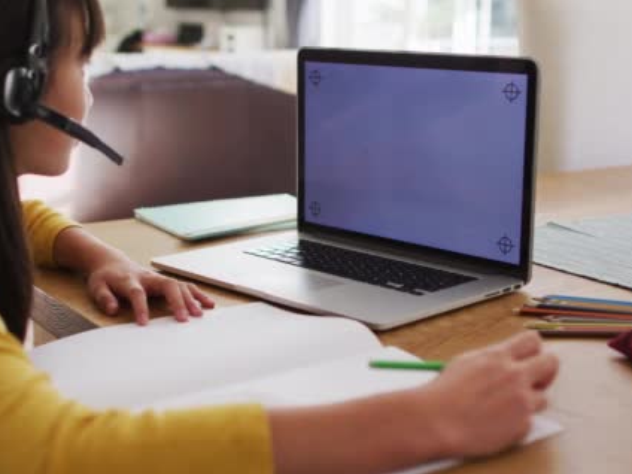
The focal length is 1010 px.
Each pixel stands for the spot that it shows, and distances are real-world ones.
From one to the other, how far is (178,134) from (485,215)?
1615 millimetres

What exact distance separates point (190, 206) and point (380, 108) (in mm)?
379

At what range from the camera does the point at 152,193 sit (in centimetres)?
254

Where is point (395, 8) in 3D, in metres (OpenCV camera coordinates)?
(0.45, -1.30, 5.74)

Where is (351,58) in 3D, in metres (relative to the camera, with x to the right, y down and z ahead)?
(0.04, -0.20, 1.15)

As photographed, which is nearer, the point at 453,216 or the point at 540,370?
the point at 540,370

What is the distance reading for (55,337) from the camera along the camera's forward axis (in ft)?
3.59

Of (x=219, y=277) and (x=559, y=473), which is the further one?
(x=219, y=277)

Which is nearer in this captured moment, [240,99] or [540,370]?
[540,370]

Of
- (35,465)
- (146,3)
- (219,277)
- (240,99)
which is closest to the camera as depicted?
(35,465)

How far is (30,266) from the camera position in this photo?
0.89 metres

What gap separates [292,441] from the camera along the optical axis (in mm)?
627

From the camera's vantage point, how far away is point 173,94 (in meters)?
2.53

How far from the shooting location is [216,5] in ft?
21.3

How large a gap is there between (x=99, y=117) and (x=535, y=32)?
1.13m

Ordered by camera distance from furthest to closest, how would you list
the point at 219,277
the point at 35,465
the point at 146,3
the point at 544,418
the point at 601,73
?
the point at 146,3 > the point at 601,73 > the point at 219,277 > the point at 544,418 > the point at 35,465

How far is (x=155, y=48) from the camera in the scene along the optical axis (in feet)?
19.8

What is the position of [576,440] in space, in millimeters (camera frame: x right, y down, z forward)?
(174, 137, 683)

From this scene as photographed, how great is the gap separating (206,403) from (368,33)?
17.9 feet

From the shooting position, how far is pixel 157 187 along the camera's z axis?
2.54 metres

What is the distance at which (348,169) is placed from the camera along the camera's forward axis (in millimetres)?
1176

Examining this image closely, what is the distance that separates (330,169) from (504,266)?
26 centimetres

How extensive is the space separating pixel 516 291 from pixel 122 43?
5.27m
